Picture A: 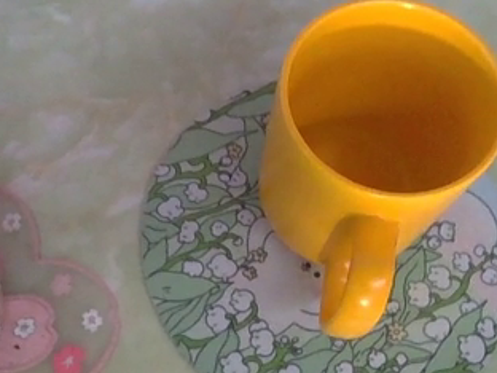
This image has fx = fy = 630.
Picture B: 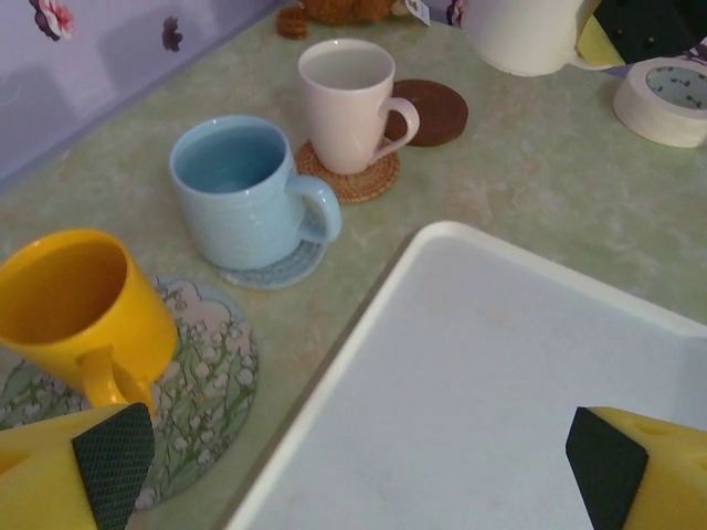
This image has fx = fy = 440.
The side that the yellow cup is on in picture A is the right.
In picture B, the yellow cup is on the left.
